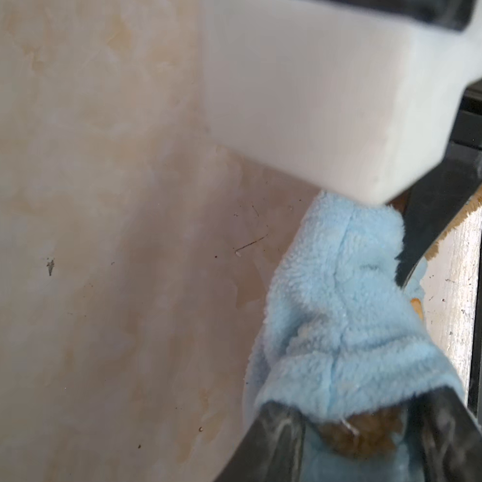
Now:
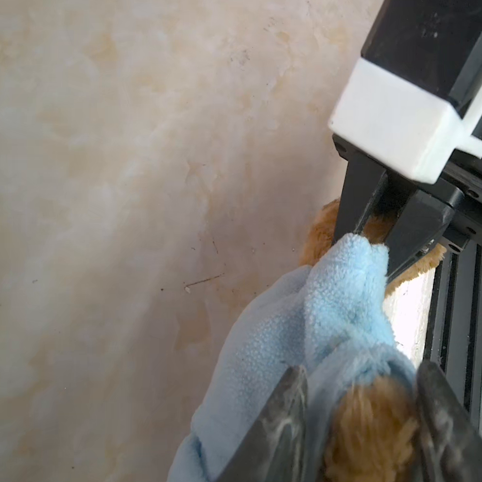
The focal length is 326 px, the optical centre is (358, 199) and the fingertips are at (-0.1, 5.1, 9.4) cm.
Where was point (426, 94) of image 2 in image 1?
[352, 13]
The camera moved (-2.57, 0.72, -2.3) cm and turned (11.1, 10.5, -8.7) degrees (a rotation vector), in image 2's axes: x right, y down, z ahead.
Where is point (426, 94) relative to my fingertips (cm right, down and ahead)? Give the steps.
In image 1: (352, 13)
Lens distortion: small
Without the rotation = (352, 13) rotated by (-11.1, -10.5, 8.7) degrees = (316, 84)
Disparity in x = 316 - 426 = -110 px
Pixels from centre = 316 - 358 = -42 px
Depth = (focal length * move right - pixels from centre * move ahead) / disparity = (326 * (-2.57) - (-42) * (-2.3)) / (-110) = (-837.82 - 96.6) / (-110) = -934.42 / (-110) = 8.5 cm
Right of the camera: about 1.8 cm
Down from the camera: about -2.5 cm
Offset = (right, down, depth) - fingertips = (1.8, -2.5, 8.5) - (-0.1, 5.1, 9.4) = (1.9, -7.6, -0.9) cm
Between the fingers? no
